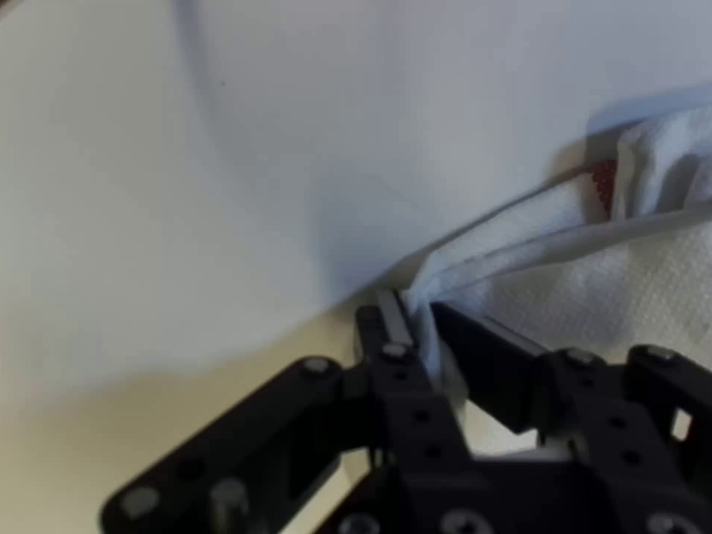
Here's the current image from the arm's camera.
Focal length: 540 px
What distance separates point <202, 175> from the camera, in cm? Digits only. 15.2
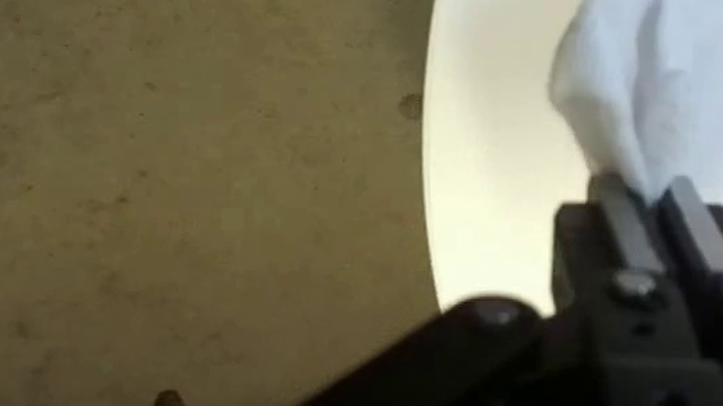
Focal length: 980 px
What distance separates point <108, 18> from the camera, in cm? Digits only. 129.3
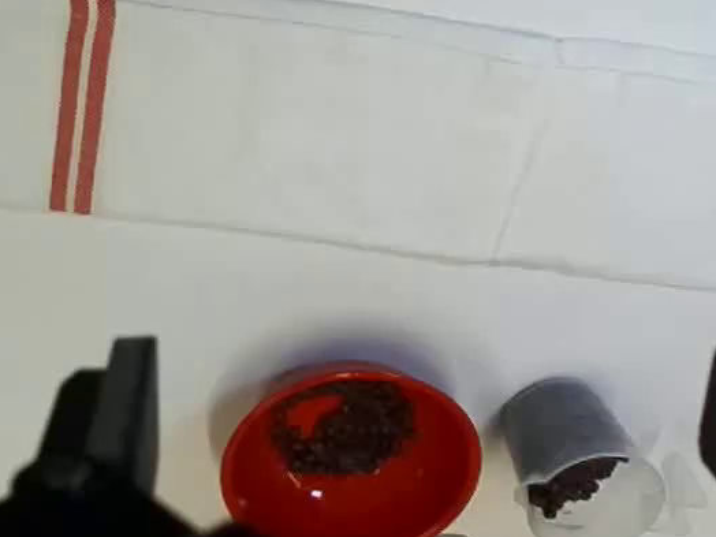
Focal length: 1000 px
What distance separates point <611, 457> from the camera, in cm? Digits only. 62.5
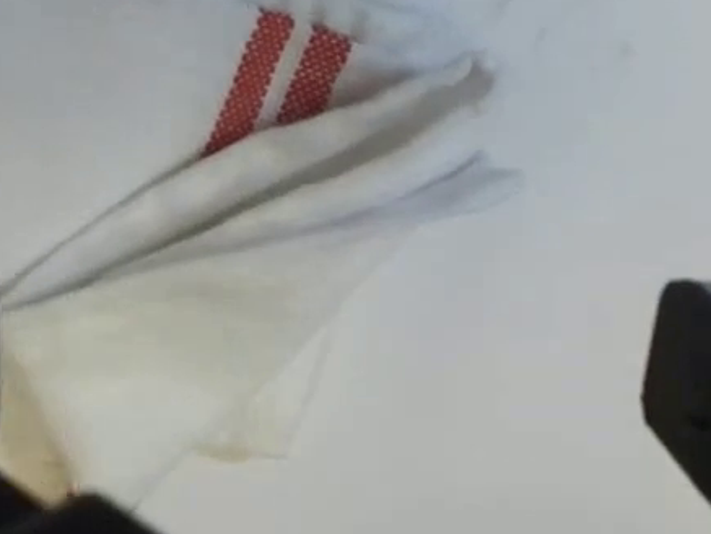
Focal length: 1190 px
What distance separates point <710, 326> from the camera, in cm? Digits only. 16.2
